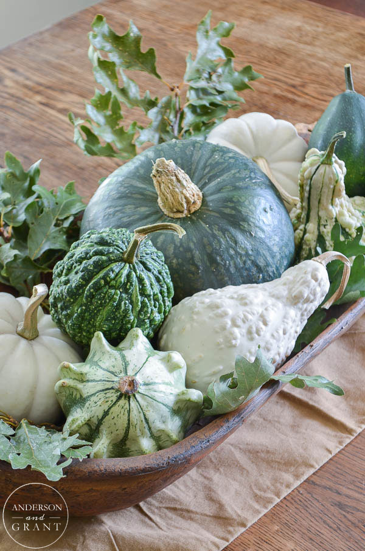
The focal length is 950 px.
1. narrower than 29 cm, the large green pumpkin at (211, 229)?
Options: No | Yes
Yes
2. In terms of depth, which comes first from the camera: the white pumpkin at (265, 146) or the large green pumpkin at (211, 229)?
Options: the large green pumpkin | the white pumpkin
the large green pumpkin
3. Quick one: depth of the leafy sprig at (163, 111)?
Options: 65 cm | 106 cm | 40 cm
106 cm
